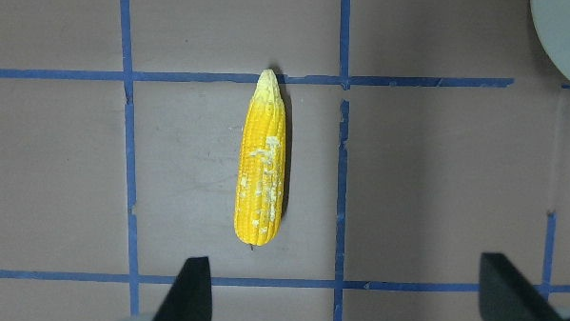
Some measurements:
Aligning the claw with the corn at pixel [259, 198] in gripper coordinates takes 0.064m left and 0.069m down.
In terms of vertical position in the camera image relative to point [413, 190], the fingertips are further down.
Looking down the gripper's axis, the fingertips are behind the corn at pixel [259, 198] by 0.286m.
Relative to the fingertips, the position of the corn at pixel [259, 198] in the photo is higher.
